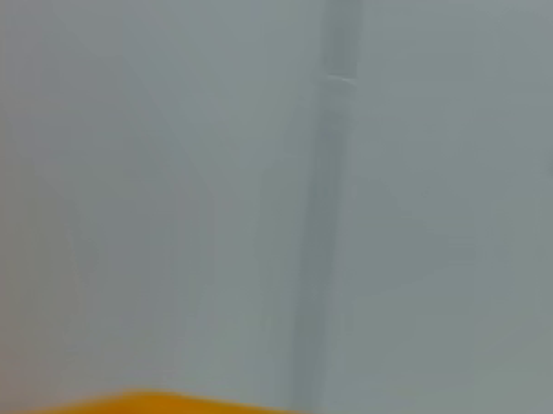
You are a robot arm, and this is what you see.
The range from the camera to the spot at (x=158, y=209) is 68.0 cm.
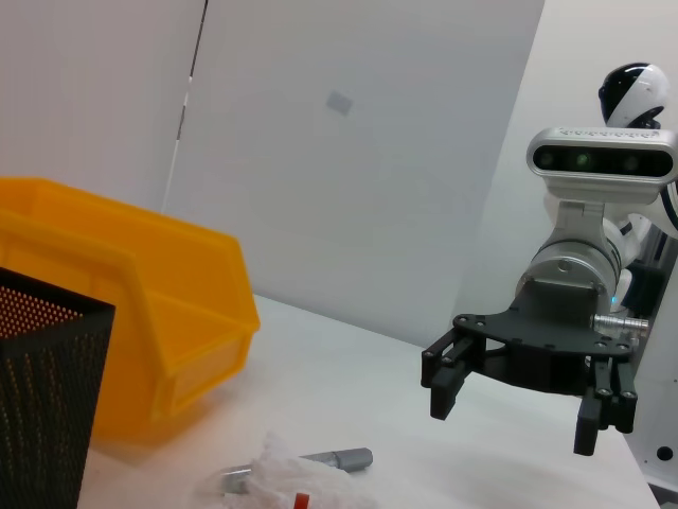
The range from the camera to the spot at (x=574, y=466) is 53.8 cm.
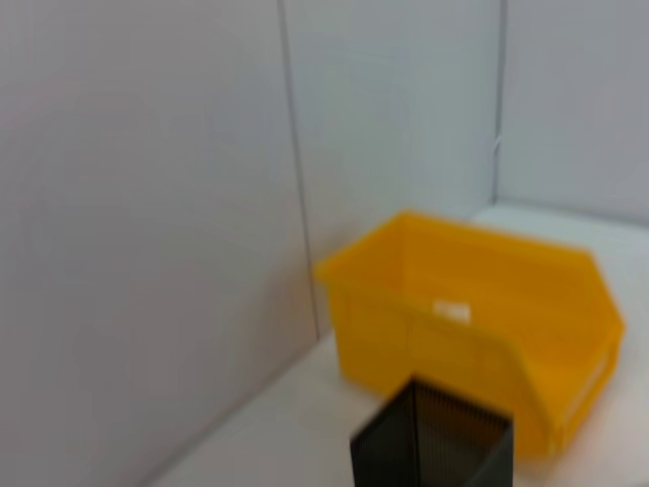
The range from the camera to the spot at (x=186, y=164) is 45.9 cm.
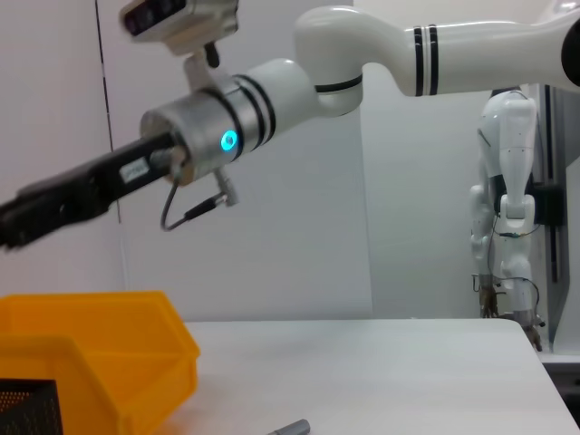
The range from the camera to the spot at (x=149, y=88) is 85.8 cm.
